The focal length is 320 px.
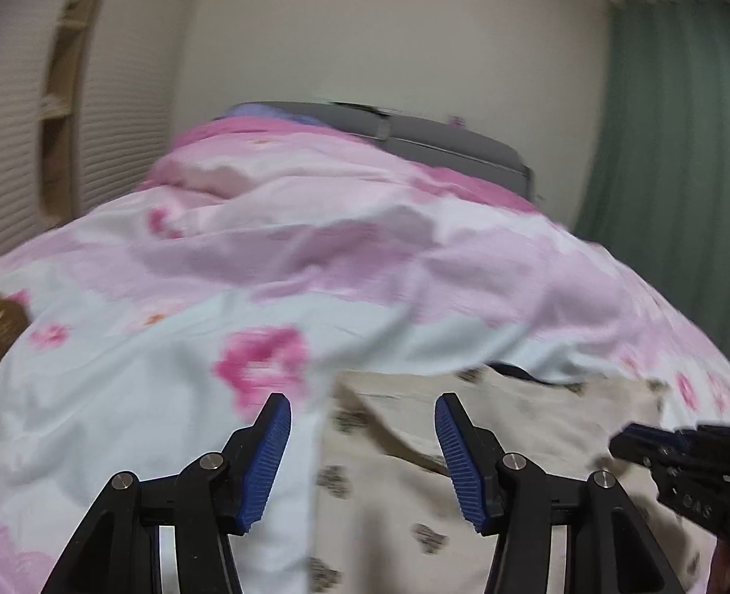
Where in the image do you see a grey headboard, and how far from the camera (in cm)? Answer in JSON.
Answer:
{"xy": [445, 139], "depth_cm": 165.7}

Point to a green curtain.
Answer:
[681, 171]

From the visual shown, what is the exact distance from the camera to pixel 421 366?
0.830ft

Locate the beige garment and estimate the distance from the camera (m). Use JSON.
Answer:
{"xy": [409, 486], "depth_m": 0.174}

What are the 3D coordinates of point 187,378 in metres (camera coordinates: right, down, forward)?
(-0.112, 0.050, 0.177)

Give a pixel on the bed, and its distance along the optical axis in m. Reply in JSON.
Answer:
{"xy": [130, 381], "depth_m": 0.170}

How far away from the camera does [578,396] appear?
0.23m

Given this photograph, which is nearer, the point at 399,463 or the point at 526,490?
the point at 526,490

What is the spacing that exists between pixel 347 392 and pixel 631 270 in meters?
0.94

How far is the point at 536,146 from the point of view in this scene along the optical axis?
6.038 ft

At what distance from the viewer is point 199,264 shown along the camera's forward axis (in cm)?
32.4

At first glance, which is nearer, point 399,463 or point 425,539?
point 425,539

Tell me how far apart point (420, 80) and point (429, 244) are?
191.8 centimetres

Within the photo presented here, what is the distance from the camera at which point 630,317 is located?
1.154 ft

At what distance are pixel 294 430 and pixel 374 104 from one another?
202.4cm

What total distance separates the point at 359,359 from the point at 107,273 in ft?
1.10

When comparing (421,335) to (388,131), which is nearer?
(421,335)

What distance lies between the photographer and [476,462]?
0.248ft

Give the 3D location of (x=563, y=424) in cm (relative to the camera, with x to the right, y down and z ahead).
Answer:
(16.6, 10.3, 21.6)

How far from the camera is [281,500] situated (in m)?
0.15

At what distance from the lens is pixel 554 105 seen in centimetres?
168.1
